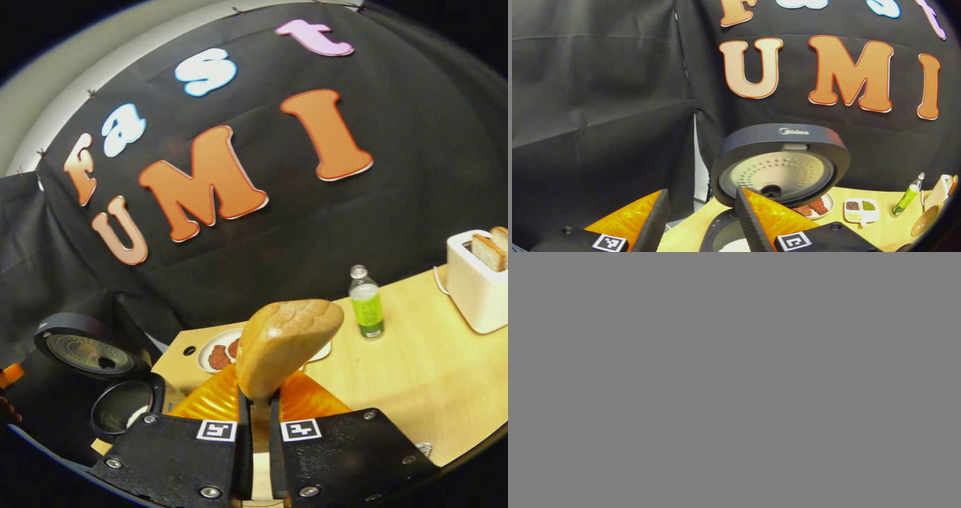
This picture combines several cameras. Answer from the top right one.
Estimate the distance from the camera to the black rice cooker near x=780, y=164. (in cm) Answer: 27.4 cm.
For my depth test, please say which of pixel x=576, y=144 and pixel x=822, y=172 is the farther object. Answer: Pixel x=576, y=144.
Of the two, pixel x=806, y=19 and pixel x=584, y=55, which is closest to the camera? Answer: Pixel x=584, y=55.
